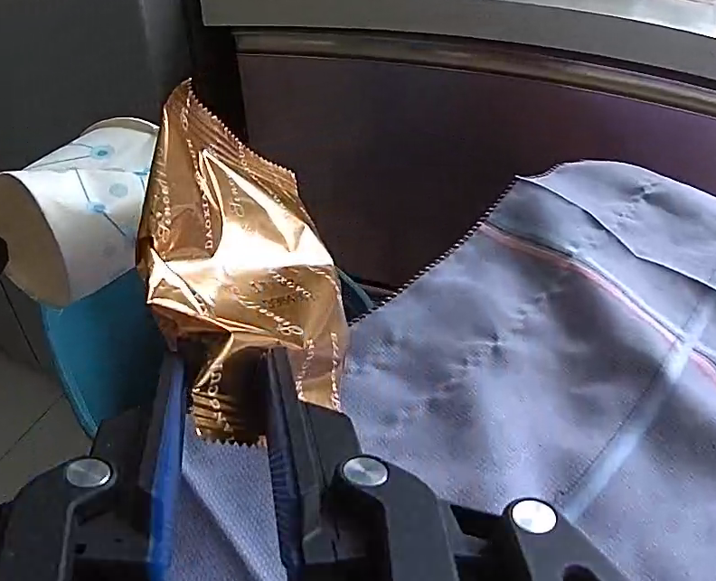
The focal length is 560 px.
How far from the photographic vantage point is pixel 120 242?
0.562ft

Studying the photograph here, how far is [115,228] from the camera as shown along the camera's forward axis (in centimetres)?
16.8

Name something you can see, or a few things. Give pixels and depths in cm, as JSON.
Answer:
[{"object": "gold snack wrapper", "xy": [236, 267], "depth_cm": 13.1}, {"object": "cloth-covered desk", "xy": [623, 330], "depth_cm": 23.1}]

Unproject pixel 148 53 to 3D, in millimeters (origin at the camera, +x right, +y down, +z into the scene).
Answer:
(-209, -245, 505)

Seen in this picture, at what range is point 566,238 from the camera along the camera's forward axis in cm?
27.5

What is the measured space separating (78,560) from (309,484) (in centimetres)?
3.5

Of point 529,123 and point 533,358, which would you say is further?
point 529,123

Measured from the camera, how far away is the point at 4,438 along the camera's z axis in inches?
39.90

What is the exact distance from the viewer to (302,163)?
64.0 centimetres

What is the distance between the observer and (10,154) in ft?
2.24

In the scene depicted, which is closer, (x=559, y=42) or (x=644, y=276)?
(x=644, y=276)

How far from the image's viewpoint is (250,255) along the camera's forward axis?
0.442ft

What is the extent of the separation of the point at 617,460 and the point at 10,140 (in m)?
0.81

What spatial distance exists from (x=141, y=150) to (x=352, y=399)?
0.418ft

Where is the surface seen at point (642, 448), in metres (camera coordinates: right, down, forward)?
(0.116, 0.063, 0.194)

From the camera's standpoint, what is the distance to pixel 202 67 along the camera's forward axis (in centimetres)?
58.5

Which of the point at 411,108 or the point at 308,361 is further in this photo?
the point at 411,108

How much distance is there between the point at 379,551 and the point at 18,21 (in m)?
0.71
